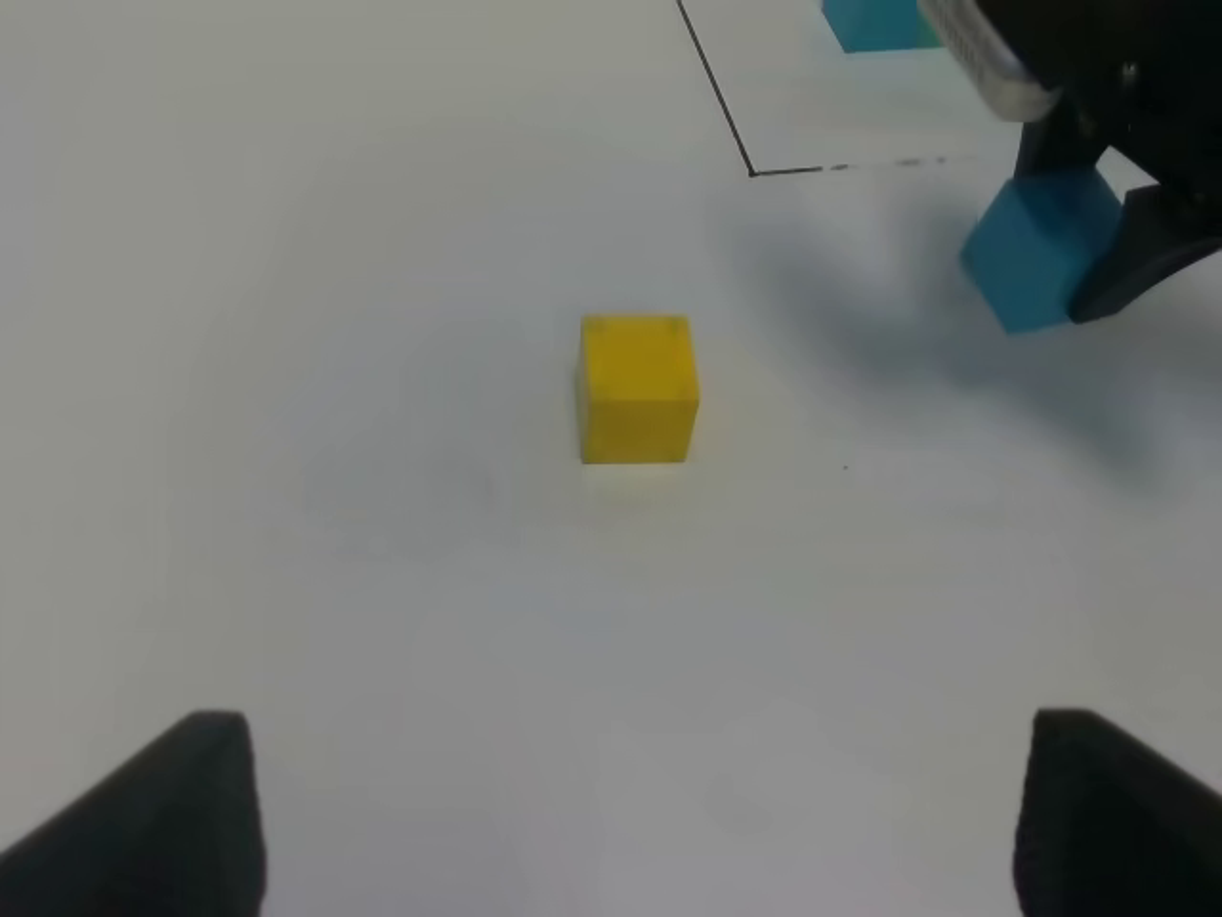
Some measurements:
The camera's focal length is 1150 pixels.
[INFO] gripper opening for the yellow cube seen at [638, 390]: 4 centimeters
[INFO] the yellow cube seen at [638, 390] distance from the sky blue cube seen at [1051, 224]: 15 centimeters
